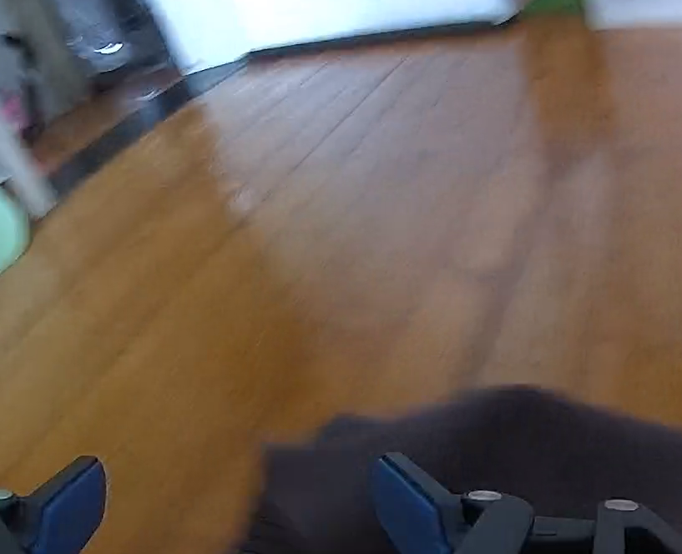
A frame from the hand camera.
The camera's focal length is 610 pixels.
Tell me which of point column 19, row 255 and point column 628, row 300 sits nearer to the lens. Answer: Point column 628, row 300
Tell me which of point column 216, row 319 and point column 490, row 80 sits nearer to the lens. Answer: Point column 216, row 319
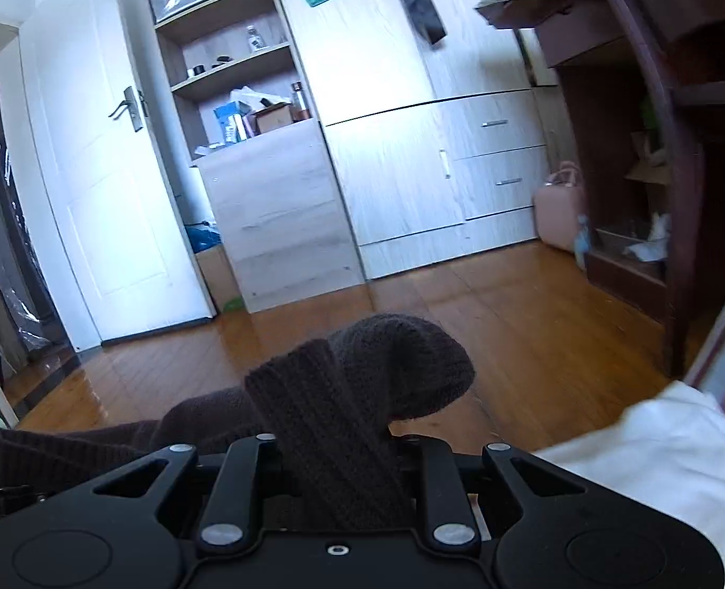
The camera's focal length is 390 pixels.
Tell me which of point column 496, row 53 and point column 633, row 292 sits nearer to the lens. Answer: Point column 633, row 292
